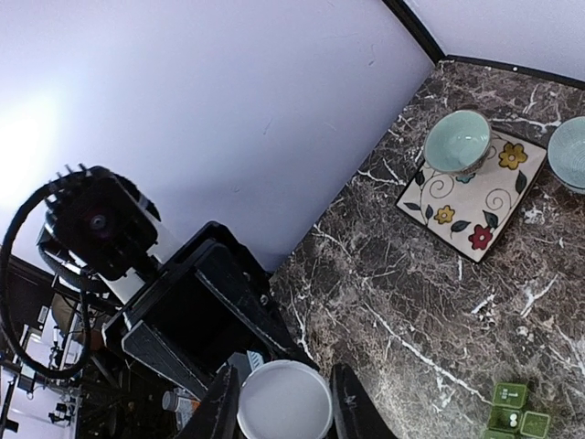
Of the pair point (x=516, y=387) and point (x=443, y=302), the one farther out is point (x=443, y=302).
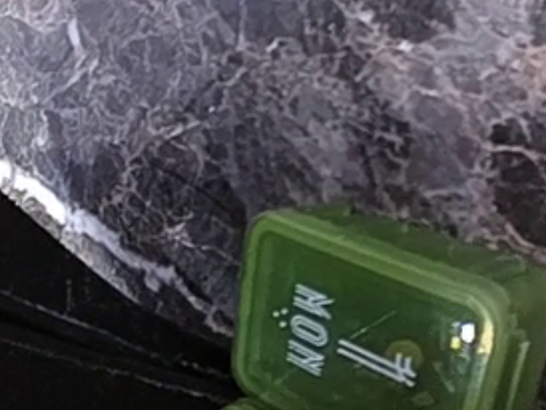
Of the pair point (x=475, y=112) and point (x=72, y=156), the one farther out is point (x=72, y=156).
